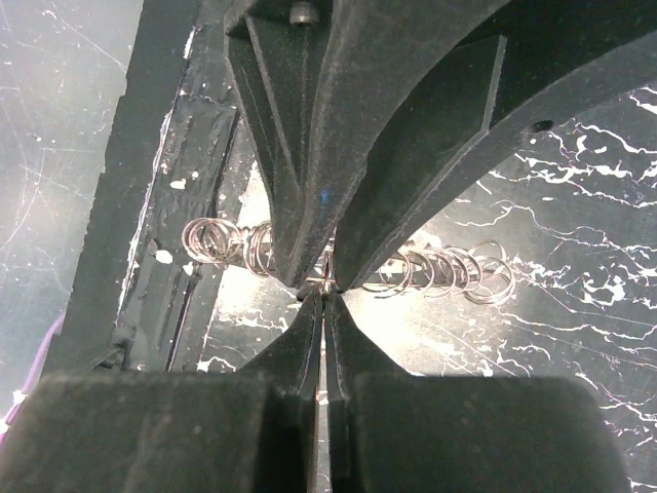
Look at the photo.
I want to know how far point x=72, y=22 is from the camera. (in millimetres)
404 mm

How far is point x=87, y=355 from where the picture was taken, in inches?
16.8 in

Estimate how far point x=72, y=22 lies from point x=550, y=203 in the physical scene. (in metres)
0.516 m

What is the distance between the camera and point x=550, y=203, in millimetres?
397 mm

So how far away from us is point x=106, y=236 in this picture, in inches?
16.4 in

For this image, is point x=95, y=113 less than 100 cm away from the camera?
Yes

